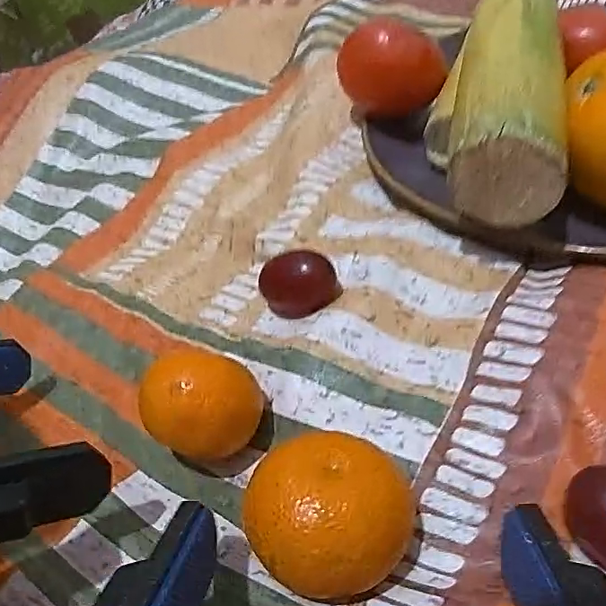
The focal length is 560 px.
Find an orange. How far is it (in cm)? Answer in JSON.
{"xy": [329, 507], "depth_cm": 10.9}
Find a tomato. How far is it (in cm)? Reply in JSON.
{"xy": [389, 65], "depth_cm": 19.7}
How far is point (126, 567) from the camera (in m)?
0.09
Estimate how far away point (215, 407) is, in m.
0.14
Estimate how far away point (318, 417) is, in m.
0.15
